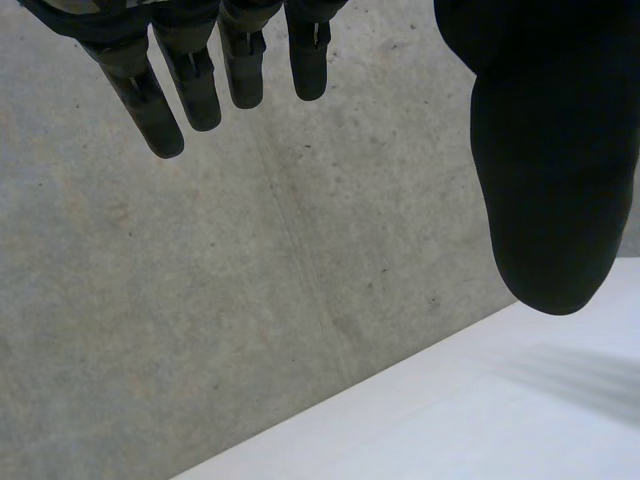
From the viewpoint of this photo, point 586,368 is 48.5 centimeters away.
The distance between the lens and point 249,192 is 65.8 centimeters.
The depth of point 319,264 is 68.8 centimeters.
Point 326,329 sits 68.6 centimeters from the camera.
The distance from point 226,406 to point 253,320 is 14.2 centimeters.
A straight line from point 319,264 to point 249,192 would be 17.2 centimeters long.
